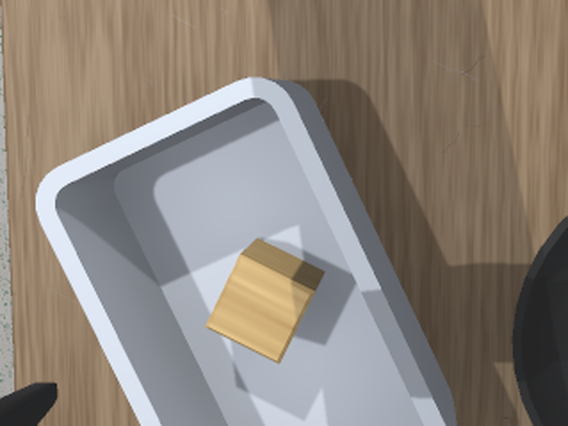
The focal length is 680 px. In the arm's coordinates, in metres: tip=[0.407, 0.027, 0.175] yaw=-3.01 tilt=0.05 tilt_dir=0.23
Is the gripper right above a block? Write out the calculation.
Block: at (264, 300)
Spot straight below the gripper: (365, 253)
Gap right in the picture ≈ -0.031 m
Gap up in the picture ≈ -0.009 m
Picture right, in the arm's axes = (cos(yaw), sin(yaw)) = (cos(-3.01), sin(-3.01)) = (-0.991, -0.131)
Picture up, in the arm's axes = (-sin(yaw), cos(yaw)) = (0.131, -0.991)
Move = gap right × picture right + gap up × picture up = -0.031 × (-0.991, -0.131) + (-0.009) × (0.131, -0.991) = (0.030, 0.013) m
Target = tip + move = (0.407, 0.027) + (0.030, 0.013) = (0.437, 0.040) m
Length of the move = √(0.030² + 0.013²) = 0.033 m
Lined up (within 0.02 m)? 0.033 ≥ 0.02, so no
